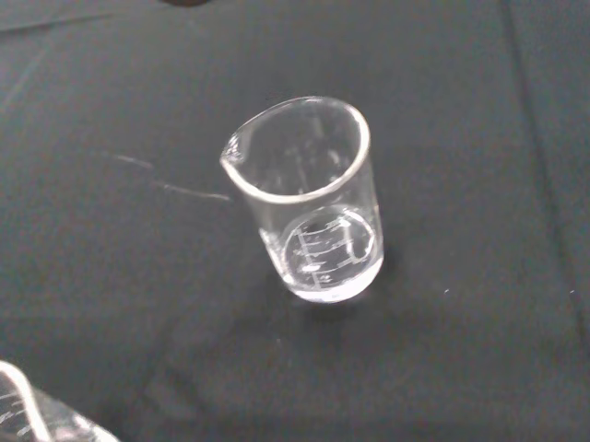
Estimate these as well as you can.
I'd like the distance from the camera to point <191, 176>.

It's 0.415 m away.

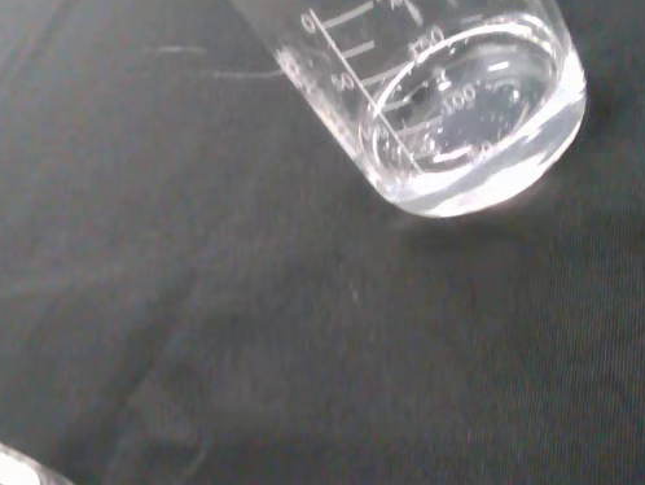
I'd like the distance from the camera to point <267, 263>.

It's 0.245 m away.

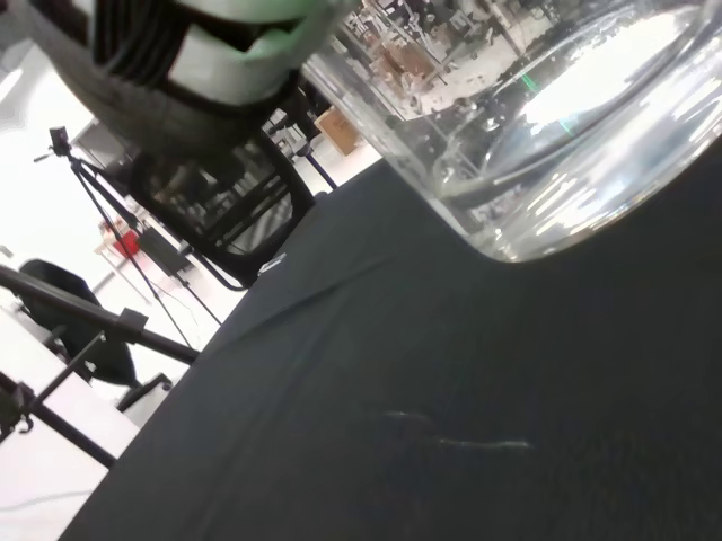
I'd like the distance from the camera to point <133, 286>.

It's 4.628 m away.

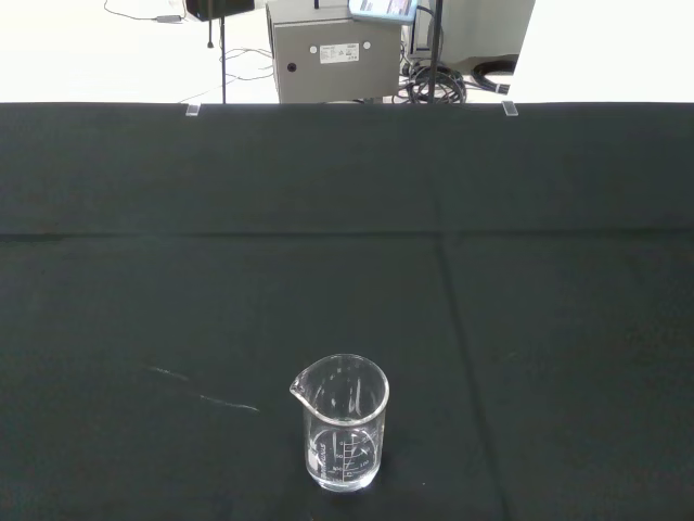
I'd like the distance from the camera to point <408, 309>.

It's 0.707 m away.

